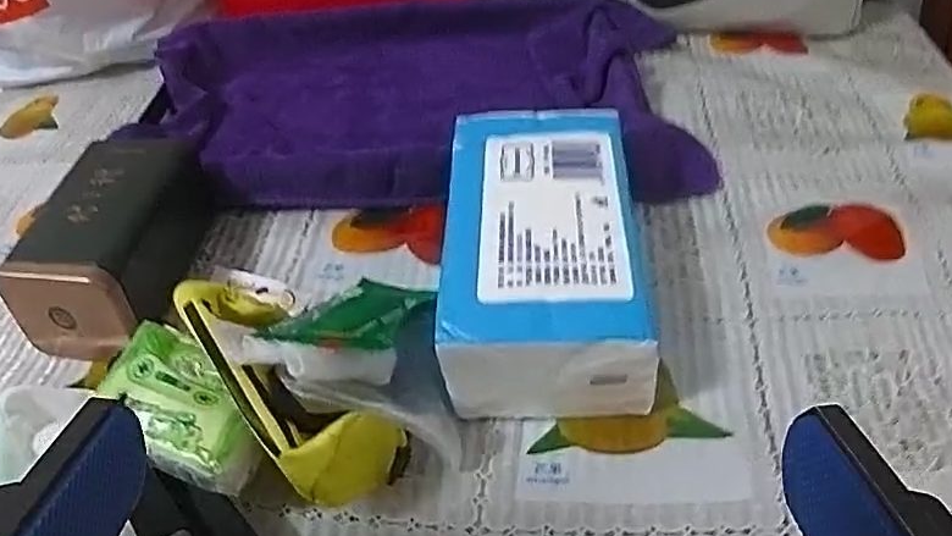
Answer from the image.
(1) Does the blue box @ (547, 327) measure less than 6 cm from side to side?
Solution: no
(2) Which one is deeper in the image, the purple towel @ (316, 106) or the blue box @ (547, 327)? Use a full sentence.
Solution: Between the blue box @ (547, 327) and the purple towel @ (316, 106), the greater distance from the camera belongs to the purple towel.
